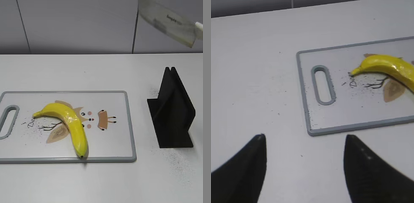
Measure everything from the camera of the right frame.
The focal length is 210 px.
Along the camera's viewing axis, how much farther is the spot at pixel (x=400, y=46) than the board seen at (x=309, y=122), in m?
Around 0.126 metres
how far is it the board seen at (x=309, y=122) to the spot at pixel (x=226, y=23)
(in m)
Around 0.411 metres
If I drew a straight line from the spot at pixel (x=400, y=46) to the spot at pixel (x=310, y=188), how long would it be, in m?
Around 0.392 metres
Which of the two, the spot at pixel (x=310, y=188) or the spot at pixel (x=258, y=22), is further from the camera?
The spot at pixel (x=258, y=22)
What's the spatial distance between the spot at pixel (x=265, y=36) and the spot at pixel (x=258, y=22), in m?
Around 0.073 metres
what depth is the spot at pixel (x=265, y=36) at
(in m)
Around 0.550 metres
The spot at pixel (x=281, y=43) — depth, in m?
Around 0.532 metres
